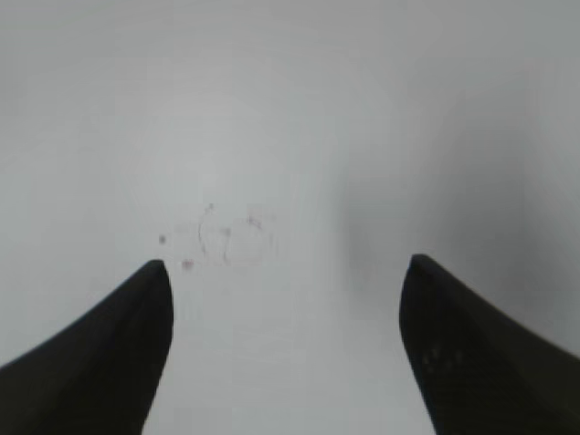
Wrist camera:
sensor-to-spot at (458, 164) distance - 11.6 inches
the spot at (94, 331) distance to camera - 3.3 inches
estimated 3D distance, the spot at (32, 166) to the spot at (353, 56) - 9.0 inches
the spot at (32, 166) depth estimate - 12.2 inches
estimated depth of the spot at (113, 423) - 3.3 inches
estimated depth of the spot at (353, 56) - 11.3 inches
